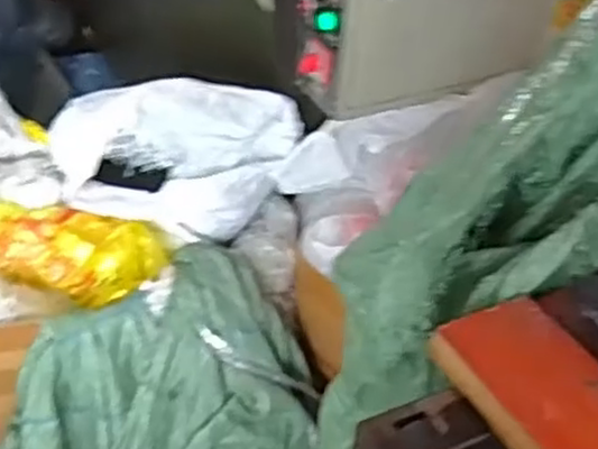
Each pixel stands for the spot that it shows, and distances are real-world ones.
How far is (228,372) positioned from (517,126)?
2.453ft

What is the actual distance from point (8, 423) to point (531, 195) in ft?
3.246

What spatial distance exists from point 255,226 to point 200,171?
164 millimetres

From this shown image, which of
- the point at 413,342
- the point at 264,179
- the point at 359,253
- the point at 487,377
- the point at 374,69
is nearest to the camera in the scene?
the point at 487,377

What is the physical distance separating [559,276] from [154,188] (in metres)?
0.790

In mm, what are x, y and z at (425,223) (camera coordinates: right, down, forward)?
(122, 1, 751)

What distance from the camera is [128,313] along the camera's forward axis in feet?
4.373

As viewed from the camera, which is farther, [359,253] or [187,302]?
[187,302]

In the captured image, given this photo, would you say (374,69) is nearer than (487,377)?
No

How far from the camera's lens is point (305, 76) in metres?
1.337

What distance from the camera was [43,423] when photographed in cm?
130.2

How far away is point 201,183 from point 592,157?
76.2 cm

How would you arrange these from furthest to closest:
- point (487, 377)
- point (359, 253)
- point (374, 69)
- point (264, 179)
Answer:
point (264, 179) > point (374, 69) > point (359, 253) > point (487, 377)

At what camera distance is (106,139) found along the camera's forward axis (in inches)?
52.96

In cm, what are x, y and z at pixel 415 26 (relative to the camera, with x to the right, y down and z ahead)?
(18.5, -31.0, 126.6)

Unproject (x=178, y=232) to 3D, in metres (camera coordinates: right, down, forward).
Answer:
(-0.218, 0.018, 1.430)

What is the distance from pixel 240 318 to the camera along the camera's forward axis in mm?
1364

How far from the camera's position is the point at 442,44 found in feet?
4.298

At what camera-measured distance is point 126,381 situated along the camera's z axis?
4.362 feet

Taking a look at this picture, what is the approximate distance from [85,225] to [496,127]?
82.0 centimetres

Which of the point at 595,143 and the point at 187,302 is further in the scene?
the point at 187,302

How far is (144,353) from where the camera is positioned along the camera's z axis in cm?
133.7

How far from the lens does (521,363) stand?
67.5cm
